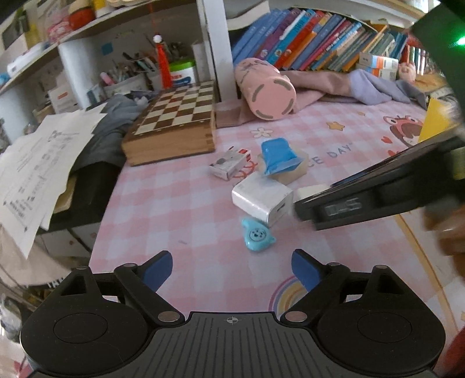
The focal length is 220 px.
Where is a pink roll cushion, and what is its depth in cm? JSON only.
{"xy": [267, 93], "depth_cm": 33.2}
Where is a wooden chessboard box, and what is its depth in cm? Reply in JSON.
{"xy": [174, 128], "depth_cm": 29.8}
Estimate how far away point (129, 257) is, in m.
0.21
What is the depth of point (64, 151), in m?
0.31
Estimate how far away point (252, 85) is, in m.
0.33
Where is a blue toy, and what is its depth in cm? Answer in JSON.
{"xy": [257, 234], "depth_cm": 20.6}
